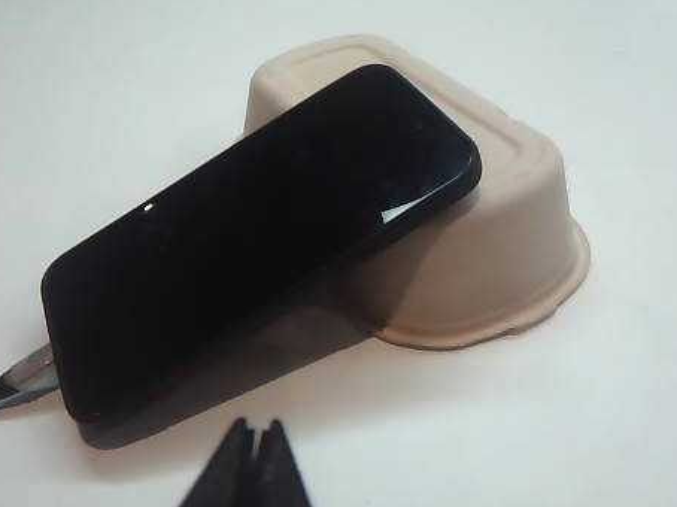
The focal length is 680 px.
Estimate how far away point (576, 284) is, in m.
0.269
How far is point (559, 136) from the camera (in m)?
0.357
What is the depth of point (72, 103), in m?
0.414
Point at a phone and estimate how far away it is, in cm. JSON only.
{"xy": [203, 264], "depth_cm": 23.9}
